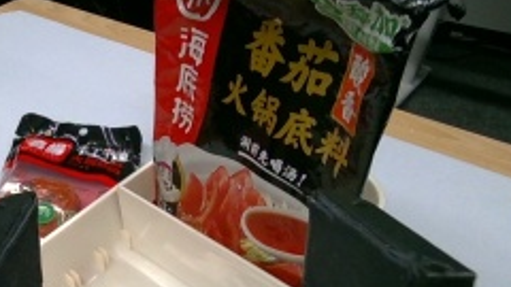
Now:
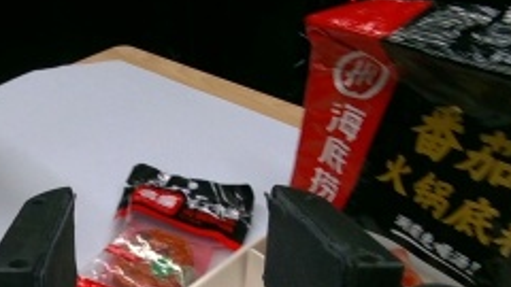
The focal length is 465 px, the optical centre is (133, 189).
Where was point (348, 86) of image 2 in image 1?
[189, 8]
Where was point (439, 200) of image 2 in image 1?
[270, 116]
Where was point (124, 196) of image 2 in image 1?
[13, 148]
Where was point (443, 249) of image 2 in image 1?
[277, 165]
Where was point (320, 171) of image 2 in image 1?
[179, 100]
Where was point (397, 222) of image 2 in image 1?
[241, 143]
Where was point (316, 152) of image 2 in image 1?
[173, 81]
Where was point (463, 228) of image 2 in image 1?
[290, 141]
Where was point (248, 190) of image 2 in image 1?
[136, 131]
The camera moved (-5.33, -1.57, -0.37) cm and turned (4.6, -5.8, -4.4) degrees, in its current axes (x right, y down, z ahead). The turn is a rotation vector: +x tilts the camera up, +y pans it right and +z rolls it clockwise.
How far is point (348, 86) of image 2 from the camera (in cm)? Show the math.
Match in image 1: (189, 8)
Lens distortion: small
Corrected for the turn = (189, 8) rotated by (-4.6, 5.8, 4.4) degrees = (248, 53)
Shift in x = 248 − 348 = -100 px
Pixels from centre = 248 − 133 = 115 px
Depth = (focal length × move right − pixels from centre × move ahead) / shift = (465 × (-5.33) − 115 × (-0.37)) / (-100) = (-2478.45 − (-42.55)) / (-100) = -2435.9 / (-100) = 24.4 cm
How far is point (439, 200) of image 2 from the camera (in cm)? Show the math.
Match in image 1: (270, 116)
Lens distortion: small
Corrected for the turn = (270, 116) rotated by (-4.6, 5.8, 4.4) degrees = (325, 165)
Shift in x = 325 − 439 = -114 px
Pixels from centre = 325 − 133 = 192 px
Depth = (focal length × move right − pixels from centre × move ahead) / shift = (465 × (-5.33) − 192 × (-0.37)) / (-114) = (-2478.45 − (-71.04)) / (-114) = -2407.41 / (-114) = 21.1 cm
